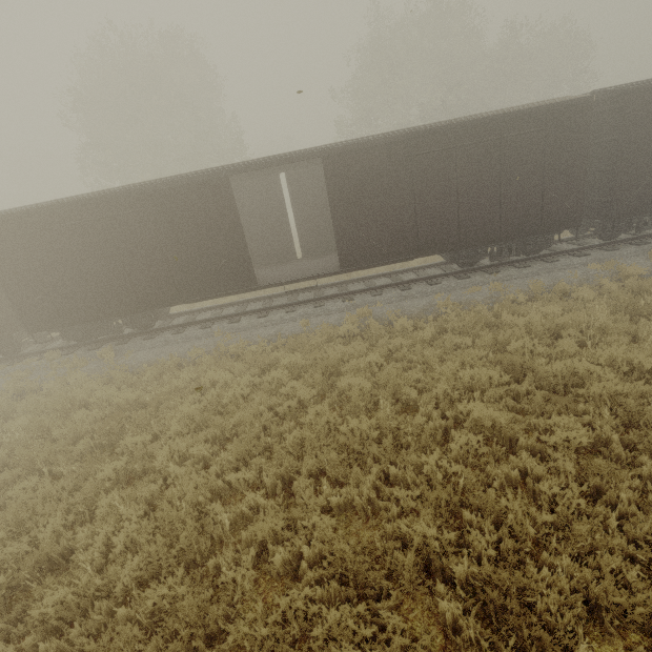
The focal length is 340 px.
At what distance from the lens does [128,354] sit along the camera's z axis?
37.4 feet

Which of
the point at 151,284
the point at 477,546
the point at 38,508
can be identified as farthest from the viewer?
the point at 151,284

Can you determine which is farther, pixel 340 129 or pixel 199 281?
pixel 340 129

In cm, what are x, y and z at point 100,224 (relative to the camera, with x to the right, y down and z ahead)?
(-681, -306, 1010)

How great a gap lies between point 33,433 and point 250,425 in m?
5.44

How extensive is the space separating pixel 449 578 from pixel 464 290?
29.1 ft

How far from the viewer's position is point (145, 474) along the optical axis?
21.6ft

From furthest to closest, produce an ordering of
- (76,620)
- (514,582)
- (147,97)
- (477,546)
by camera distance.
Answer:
1. (147,97)
2. (76,620)
3. (477,546)
4. (514,582)

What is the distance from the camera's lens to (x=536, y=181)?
10.3 meters

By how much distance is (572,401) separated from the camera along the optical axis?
6132mm

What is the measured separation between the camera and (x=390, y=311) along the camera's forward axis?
9.93 m

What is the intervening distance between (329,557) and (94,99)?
32.6m

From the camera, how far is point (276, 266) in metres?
13.5

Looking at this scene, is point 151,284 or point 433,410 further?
point 151,284

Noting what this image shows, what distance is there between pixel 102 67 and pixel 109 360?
2763 cm

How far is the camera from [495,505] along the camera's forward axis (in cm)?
432

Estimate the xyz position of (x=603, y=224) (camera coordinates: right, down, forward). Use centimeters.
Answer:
(948, -347, 1154)

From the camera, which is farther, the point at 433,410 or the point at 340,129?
the point at 340,129

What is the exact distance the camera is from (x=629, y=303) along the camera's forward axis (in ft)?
28.9

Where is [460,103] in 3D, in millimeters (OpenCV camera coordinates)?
(10186, -16933, 25564)

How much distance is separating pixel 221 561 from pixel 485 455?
13.4 feet

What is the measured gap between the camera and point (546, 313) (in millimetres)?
9108
